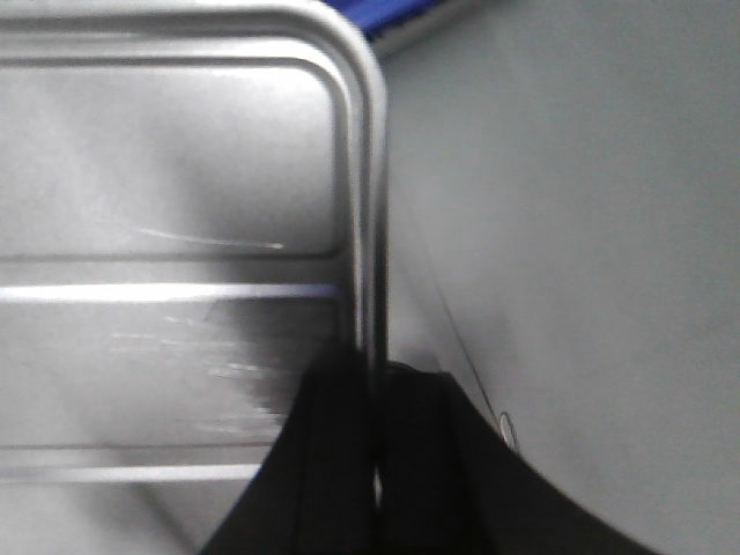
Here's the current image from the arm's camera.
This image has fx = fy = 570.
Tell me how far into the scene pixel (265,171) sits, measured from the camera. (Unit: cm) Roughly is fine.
Approx. 11 centimeters.

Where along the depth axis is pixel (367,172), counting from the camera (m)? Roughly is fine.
Approx. 0.11 meters.

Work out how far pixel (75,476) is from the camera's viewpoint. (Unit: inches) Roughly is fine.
Approx. 6 inches.

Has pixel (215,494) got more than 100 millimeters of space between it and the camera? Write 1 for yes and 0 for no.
1

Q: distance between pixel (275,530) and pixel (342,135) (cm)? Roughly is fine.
Approx. 7 centimeters.

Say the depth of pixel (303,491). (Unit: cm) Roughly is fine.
Approx. 7 centimeters.

